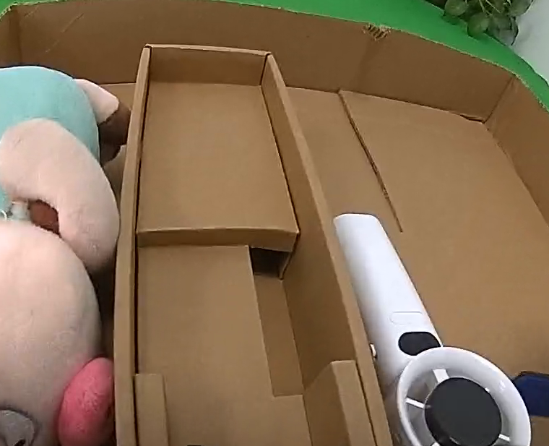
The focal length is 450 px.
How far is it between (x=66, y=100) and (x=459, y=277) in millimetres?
242

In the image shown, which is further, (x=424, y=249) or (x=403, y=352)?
(x=424, y=249)

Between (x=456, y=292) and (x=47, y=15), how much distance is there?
1.146 ft

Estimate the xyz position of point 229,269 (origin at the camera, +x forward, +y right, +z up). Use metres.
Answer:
(0.186, -0.019, -0.019)

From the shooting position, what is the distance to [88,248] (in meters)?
0.14

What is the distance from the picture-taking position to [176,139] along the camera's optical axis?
22.7 cm

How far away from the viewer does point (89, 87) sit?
0.614ft

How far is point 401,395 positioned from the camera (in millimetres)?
141

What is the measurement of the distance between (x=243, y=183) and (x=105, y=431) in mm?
131

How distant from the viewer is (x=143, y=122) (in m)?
0.22

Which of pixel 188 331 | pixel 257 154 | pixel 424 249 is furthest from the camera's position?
pixel 424 249

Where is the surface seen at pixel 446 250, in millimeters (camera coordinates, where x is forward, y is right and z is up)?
(285, 115, -14)

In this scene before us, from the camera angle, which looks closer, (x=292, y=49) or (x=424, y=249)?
(x=424, y=249)

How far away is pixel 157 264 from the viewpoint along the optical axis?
0.591ft

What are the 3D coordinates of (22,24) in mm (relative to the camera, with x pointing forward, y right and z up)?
(280, -185, 167)

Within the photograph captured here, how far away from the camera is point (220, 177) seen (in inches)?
8.37

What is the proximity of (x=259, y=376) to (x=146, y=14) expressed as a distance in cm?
28.4

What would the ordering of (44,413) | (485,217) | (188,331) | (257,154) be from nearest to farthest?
(44,413) < (188,331) < (257,154) < (485,217)

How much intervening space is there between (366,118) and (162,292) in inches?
10.47

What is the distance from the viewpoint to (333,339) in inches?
6.16

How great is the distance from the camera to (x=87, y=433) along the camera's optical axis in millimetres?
112

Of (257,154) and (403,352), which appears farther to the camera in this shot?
(257,154)

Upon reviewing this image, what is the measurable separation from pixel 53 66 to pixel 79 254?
0.25m
